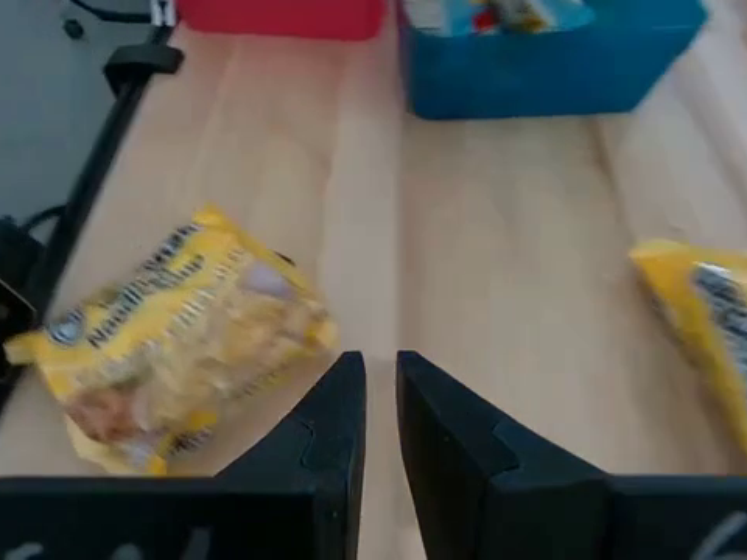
What distance separates the blue tray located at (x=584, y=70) from the camera? -> 13.0 inches
What distance separates the yellow packet located at (x=179, y=341) from the camera? -> 9.0 inches
left or right to line up w/ the blue tray? -> Right
Looking through the gripper camera, what's the vertical distance between the gripper's aim line and the blue tray? -> Up: 2.8 inches
Should the end effector go left or right so it's aligned with the yellow packet located at (x=179, y=341)? -> Left
